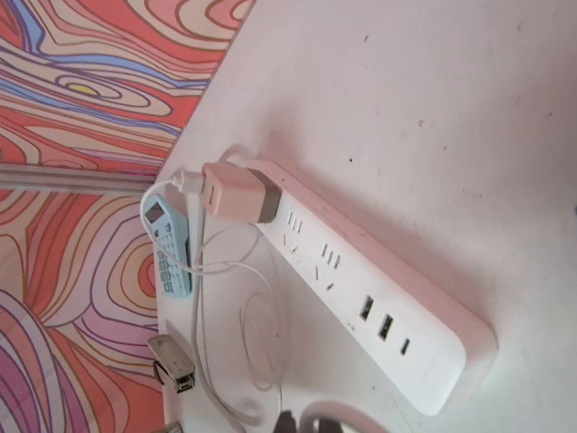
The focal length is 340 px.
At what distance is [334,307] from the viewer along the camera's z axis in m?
0.191

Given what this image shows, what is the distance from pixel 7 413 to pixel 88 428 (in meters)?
0.124

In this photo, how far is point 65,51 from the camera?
1.419 feet

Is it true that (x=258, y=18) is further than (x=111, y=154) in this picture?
No

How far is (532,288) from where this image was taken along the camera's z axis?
0.126 metres

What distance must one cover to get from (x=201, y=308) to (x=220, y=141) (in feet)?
0.697

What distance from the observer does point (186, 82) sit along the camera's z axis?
49.0cm

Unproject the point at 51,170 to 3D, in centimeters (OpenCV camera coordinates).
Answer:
(-45.8, -8.2, 69.1)

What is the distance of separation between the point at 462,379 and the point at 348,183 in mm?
126

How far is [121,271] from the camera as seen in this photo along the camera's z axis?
72.1cm

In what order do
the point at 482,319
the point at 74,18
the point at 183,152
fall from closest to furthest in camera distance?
the point at 482,319 → the point at 74,18 → the point at 183,152

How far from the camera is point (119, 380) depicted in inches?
26.20

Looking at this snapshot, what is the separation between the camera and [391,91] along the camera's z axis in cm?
19.0

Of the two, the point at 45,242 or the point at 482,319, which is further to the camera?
the point at 45,242

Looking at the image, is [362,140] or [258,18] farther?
[258,18]

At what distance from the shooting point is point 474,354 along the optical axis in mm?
128

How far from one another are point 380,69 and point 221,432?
0.408 m

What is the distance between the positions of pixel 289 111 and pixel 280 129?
0.019 meters

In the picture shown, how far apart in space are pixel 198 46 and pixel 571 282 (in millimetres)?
440

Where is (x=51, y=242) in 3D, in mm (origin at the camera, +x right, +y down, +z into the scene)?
(-455, 49, 678)

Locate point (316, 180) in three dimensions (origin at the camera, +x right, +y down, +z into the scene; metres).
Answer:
(0.022, -0.024, 0.249)

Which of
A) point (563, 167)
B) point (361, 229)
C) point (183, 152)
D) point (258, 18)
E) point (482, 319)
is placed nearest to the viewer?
point (563, 167)

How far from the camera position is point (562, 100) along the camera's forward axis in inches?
4.75
